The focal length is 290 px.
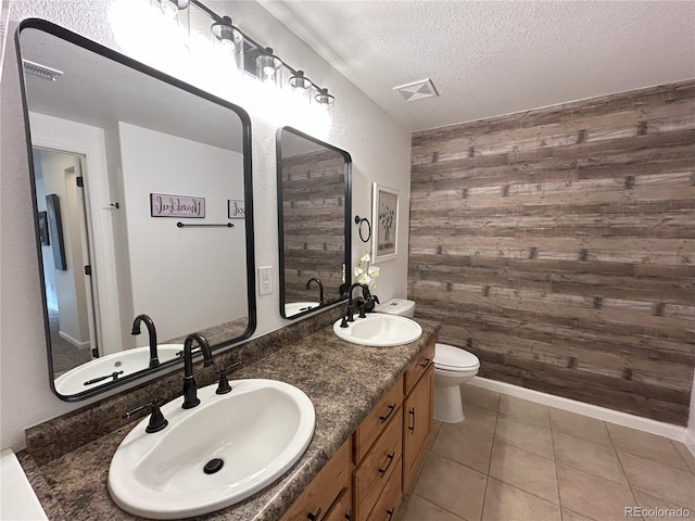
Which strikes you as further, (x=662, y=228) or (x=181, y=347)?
(x=662, y=228)

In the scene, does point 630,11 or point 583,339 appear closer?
point 630,11

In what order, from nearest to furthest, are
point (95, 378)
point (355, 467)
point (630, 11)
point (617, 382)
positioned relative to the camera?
point (95, 378), point (355, 467), point (630, 11), point (617, 382)

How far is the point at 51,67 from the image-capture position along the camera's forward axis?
2.32 feet

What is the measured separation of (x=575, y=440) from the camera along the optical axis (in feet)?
6.35

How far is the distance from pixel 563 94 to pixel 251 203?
2.21 metres

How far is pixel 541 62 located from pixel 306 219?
1561 millimetres

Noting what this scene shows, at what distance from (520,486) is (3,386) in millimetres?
2196

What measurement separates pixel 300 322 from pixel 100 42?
121 centimetres

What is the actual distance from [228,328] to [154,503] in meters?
0.63

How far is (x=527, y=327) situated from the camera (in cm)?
230

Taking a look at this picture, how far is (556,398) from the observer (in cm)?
225

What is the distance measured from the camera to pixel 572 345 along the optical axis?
2160mm

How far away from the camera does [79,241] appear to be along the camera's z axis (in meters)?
0.79

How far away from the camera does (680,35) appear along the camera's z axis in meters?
1.35

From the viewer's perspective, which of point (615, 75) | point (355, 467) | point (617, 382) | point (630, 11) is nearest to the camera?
point (355, 467)

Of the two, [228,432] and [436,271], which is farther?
[436,271]

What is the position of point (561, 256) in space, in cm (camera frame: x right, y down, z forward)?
(160, -3, 214)

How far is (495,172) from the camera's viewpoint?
2.33m

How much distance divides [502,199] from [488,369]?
145 cm

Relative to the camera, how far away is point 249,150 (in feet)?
3.80

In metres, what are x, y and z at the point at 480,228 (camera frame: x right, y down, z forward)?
(1.12, -0.27, 2.42)

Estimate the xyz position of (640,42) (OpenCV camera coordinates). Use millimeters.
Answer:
(1444, -1074, 1415)
